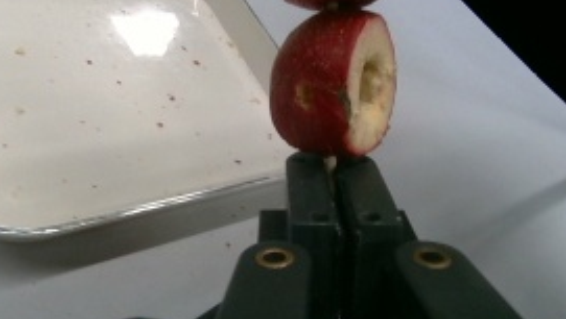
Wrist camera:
The point at (86, 149) is it farther from camera than the point at (519, 205)? Return a boolean.
=> false
How much distance separates the camera from the point at (429, 288) in millimeters? A rough figure will do. Tell me briefly.
=> From the viewpoint of this photo, the point at (429, 288) is 64 mm away.
depth from camera for the point at (381, 213)
Measure in millimeters. A rough figure will do. Tell me briefly.
=> The z-distance from the camera to the point at (381, 213) is 79 mm.
